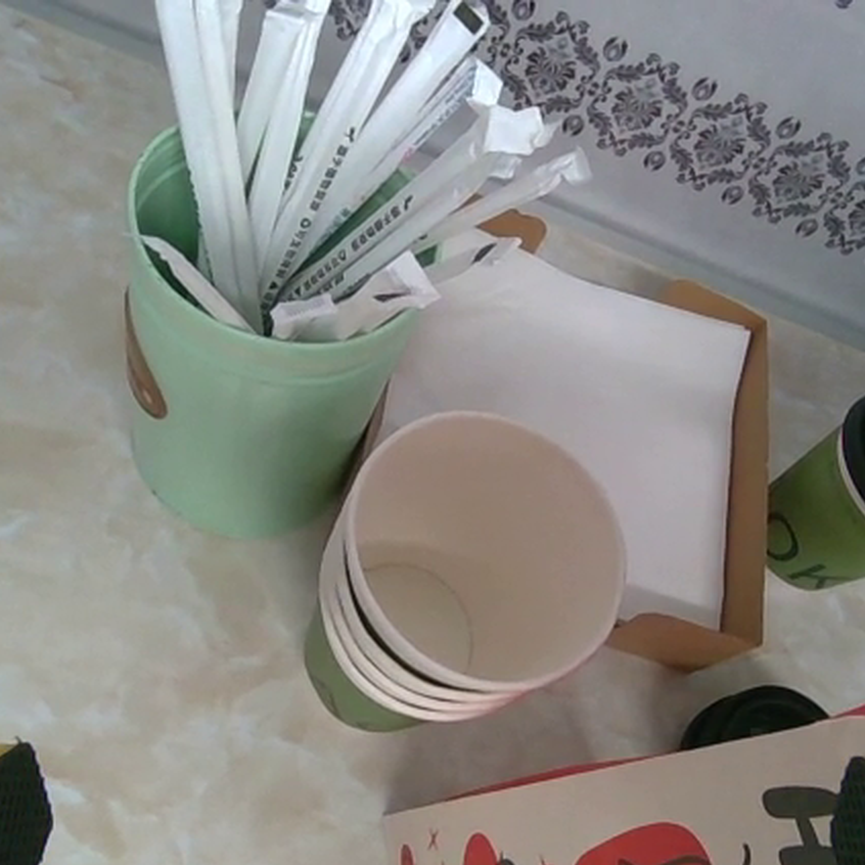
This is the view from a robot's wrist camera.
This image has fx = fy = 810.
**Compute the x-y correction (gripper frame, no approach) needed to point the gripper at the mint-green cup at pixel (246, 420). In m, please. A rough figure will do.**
Left 0.07 metres; down 0.03 metres.

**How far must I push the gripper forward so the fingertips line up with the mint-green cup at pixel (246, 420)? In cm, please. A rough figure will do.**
About 20 centimetres.

